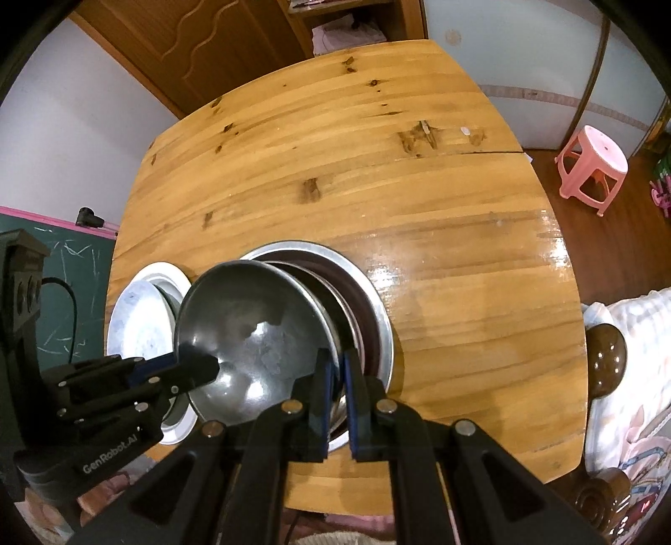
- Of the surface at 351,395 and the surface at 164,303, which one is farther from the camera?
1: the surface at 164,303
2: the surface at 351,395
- 1
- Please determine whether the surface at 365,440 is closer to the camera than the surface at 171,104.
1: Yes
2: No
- 1
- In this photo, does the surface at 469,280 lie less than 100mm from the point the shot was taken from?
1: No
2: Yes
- 1
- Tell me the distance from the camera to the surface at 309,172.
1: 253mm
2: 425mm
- 1
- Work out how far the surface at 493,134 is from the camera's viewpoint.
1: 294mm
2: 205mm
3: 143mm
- 2
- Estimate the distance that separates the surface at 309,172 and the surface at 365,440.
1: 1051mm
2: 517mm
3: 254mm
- 3
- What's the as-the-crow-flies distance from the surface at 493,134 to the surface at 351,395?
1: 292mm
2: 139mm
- 1
